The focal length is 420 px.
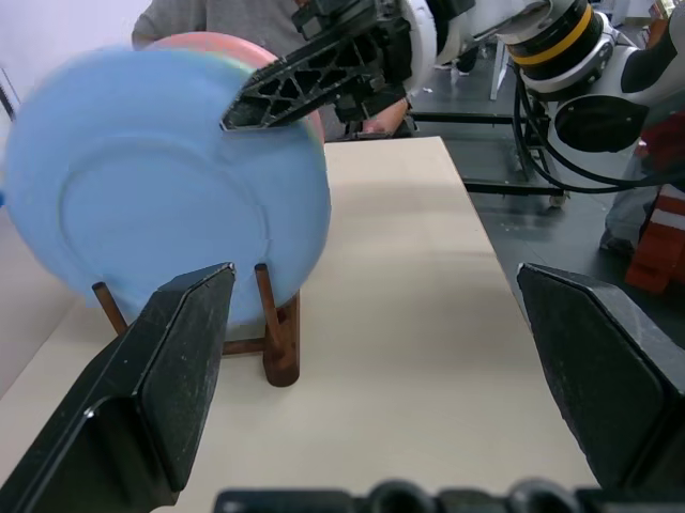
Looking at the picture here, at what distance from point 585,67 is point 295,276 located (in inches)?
10.07

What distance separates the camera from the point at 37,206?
8.66 inches

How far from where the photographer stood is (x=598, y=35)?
0.967ft

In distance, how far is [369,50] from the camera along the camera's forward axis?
20.4 centimetres

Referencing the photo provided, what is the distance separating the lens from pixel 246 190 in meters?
0.223

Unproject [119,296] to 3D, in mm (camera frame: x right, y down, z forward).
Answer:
(-135, 23, 254)

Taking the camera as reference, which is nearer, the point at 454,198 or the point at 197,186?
the point at 197,186

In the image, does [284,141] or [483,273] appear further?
[483,273]

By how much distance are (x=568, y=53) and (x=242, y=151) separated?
0.245 m

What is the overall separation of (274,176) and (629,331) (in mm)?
184

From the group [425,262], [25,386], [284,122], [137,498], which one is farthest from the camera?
[425,262]

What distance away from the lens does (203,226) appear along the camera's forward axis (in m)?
0.232

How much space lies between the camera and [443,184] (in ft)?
1.731

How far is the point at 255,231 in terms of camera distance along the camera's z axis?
238mm

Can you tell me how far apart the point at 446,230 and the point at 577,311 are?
0.369 metres

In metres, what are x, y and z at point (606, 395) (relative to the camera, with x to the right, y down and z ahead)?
(0.044, 0.023, 0.069)

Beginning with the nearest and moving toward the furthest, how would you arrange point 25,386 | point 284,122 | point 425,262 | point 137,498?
point 137,498, point 284,122, point 25,386, point 425,262

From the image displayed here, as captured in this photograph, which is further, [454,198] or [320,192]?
[454,198]

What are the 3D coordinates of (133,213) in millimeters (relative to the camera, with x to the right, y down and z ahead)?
(-112, -24, 225)

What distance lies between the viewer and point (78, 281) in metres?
0.249

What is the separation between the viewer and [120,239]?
233mm

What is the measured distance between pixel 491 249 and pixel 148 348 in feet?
1.255

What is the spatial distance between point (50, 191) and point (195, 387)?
0.643 ft
